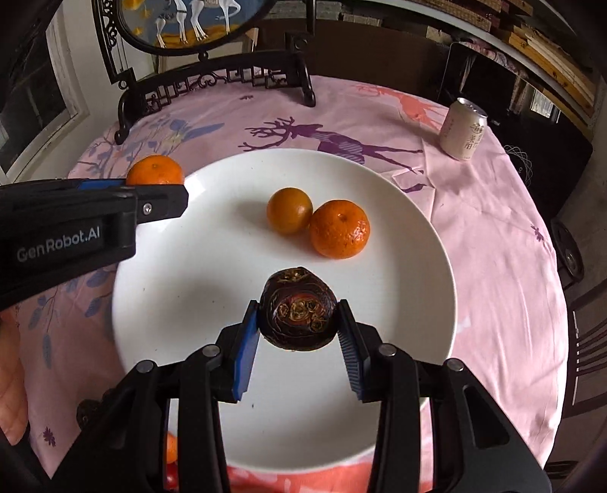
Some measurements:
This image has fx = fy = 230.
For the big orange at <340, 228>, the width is 4.4 cm.
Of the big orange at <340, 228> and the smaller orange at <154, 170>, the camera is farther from the big orange.
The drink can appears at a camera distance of 23.3 cm.
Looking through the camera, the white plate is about 17.5 cm away.
